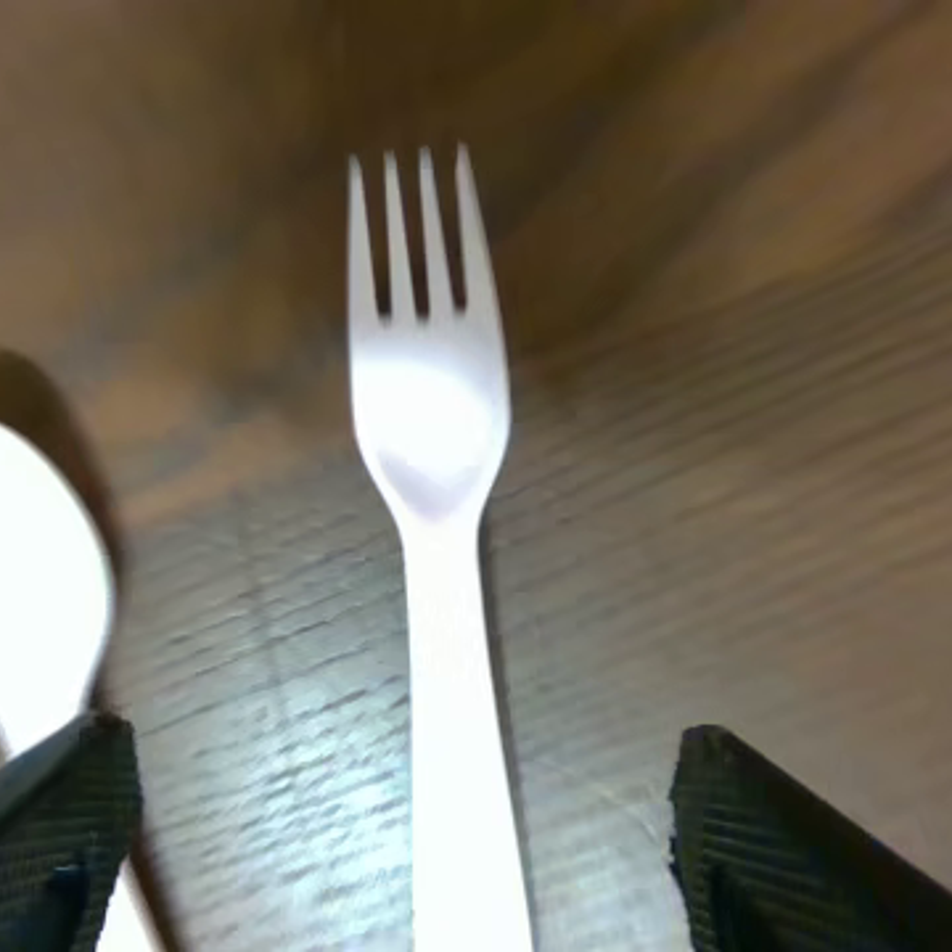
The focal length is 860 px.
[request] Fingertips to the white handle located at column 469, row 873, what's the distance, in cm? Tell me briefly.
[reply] Straight-line range from the fingertips to the white handle located at column 469, row 873: 7.3 centimeters.
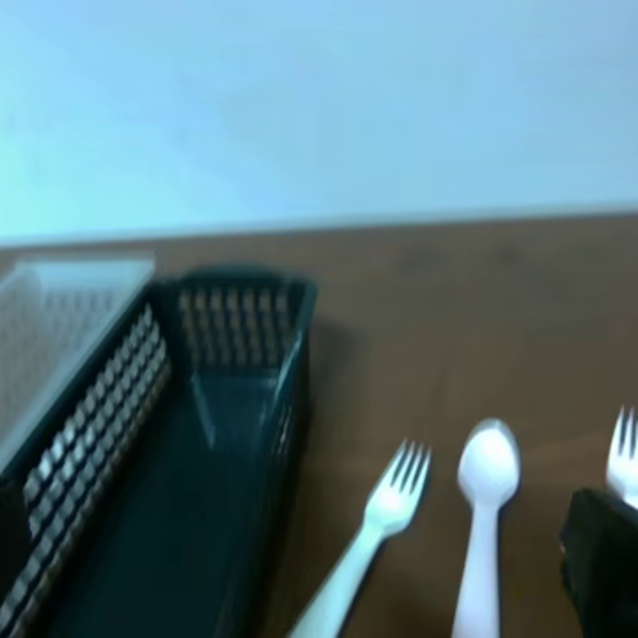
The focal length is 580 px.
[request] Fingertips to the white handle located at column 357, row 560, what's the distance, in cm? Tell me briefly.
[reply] Straight-line range from the fingertips to the white handle located at column 357, row 560: 22.9 centimeters.
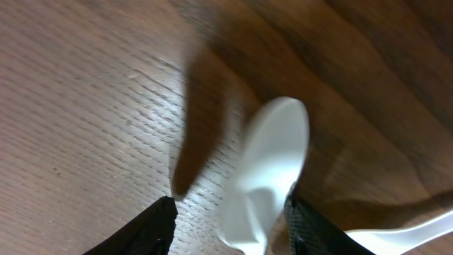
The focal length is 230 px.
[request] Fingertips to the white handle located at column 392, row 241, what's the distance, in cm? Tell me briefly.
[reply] Straight-line range from the fingertips to the white handle located at column 392, row 241: 7.4 centimeters.
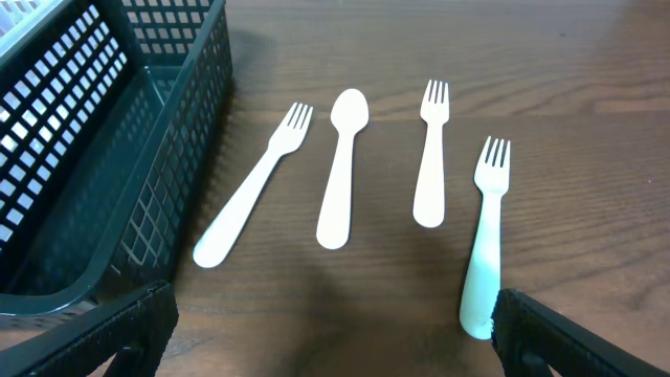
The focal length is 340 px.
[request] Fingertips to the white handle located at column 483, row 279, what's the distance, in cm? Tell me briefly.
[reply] Straight-line range from the fingertips to the white handle located at column 483, row 279: 15.9 centimeters.
